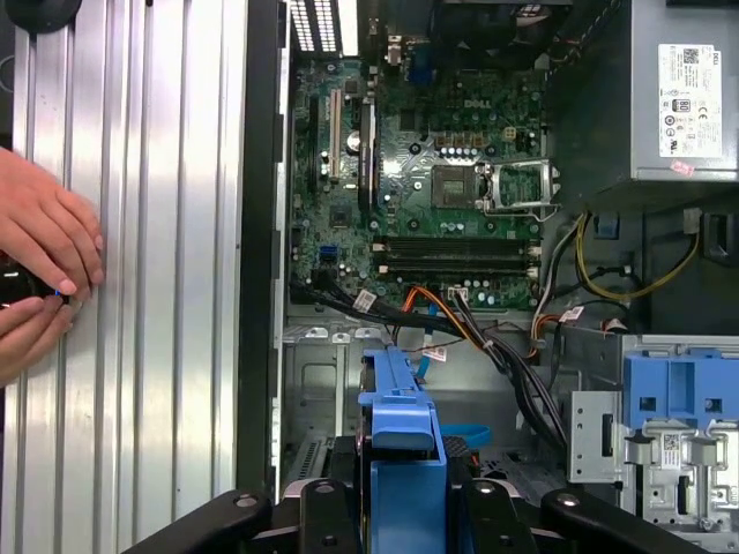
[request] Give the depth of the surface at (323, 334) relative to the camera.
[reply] 12.0 inches
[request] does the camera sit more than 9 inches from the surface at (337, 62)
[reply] Yes
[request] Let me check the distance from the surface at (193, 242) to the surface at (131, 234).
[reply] 2.6 inches
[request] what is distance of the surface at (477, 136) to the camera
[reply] 17.4 inches
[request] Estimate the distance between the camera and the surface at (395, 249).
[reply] 17.2 inches
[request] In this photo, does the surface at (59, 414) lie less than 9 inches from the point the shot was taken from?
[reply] No
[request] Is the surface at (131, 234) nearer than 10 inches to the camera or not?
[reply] No
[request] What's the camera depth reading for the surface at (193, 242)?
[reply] 18.4 inches
